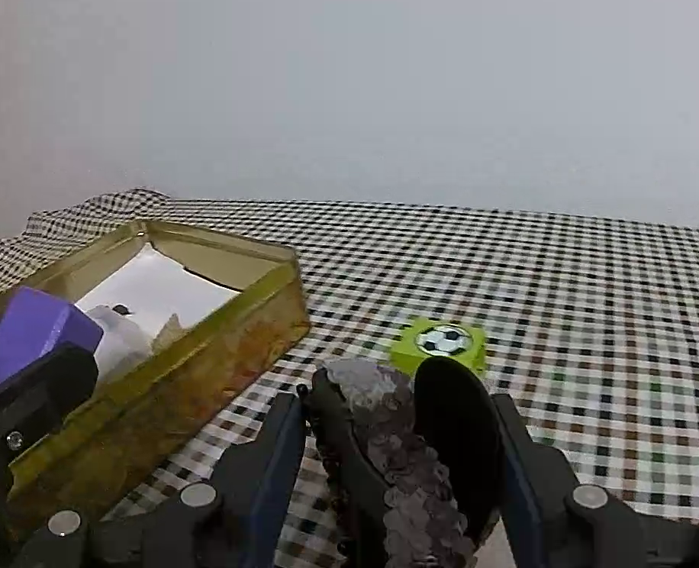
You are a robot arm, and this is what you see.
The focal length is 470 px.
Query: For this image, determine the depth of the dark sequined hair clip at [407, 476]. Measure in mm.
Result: 99
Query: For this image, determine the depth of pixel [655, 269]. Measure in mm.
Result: 308
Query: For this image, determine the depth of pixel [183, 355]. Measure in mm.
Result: 214
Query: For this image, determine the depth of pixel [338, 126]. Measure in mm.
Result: 478
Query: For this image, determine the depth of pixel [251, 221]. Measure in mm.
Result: 493
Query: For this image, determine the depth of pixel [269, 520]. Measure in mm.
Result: 78
